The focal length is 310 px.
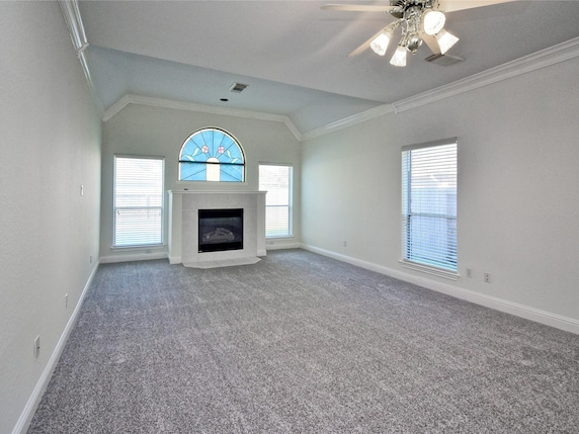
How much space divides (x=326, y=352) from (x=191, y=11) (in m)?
3.01

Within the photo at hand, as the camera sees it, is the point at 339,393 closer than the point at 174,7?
Yes

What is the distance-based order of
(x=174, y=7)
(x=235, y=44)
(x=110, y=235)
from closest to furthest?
(x=174, y=7) → (x=235, y=44) → (x=110, y=235)

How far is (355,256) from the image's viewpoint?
576 centimetres

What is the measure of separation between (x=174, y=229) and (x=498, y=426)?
5.28 metres

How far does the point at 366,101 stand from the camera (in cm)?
518

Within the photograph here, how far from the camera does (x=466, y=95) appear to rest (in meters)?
3.91

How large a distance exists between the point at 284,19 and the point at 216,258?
14.8ft

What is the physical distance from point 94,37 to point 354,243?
4.77 metres

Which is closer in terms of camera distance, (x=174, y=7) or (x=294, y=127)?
(x=174, y=7)

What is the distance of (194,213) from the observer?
5.90 meters

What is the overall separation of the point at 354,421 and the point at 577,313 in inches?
105

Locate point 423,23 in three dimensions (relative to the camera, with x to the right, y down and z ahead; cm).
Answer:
(86, -124, 198)

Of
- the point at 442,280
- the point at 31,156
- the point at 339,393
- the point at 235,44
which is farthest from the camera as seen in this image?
the point at 442,280

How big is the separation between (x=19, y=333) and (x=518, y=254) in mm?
4317

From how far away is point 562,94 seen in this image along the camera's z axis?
307 cm

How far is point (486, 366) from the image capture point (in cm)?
234

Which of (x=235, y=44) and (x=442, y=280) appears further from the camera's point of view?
(x=442, y=280)

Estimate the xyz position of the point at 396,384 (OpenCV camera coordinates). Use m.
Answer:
(0.72, 1.14, 2.10)

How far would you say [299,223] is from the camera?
759 centimetres

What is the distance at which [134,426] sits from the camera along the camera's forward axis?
1671 mm

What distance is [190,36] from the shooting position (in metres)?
2.90

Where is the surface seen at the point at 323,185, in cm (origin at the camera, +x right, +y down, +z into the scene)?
(74, -69, 675)
